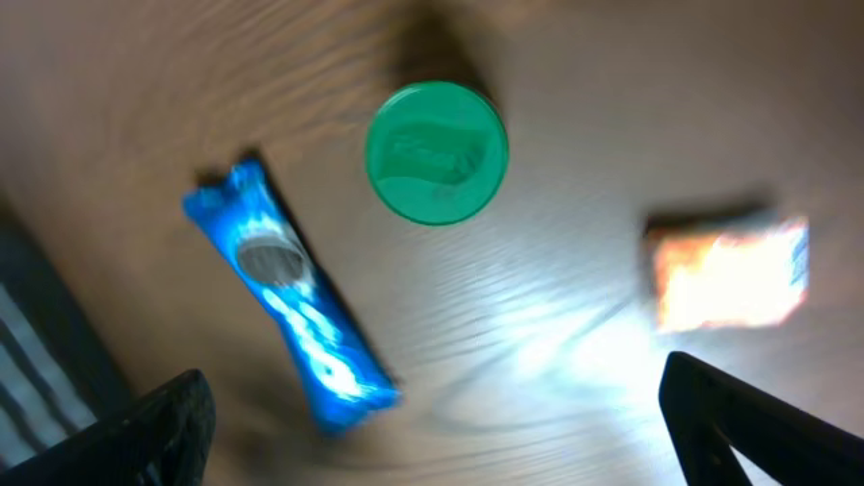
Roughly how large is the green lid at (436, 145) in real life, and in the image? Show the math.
Real size ≈ 6.4 cm
Opposite edges: (436, 81), (436, 224)
Apparent size = 224 - 81 = 143 px
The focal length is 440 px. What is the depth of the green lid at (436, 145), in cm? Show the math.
Distance from the camera = focal length * real size / apparent size = 440 * 6.4 / 143 = 19.7 cm
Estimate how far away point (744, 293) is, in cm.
24.8
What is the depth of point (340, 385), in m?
0.311
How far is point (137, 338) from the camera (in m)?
0.362
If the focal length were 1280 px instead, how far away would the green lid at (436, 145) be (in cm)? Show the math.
Distance from the camera = focal length * real size / apparent size = 1280 * 6.4 / 143 = 57.3 cm
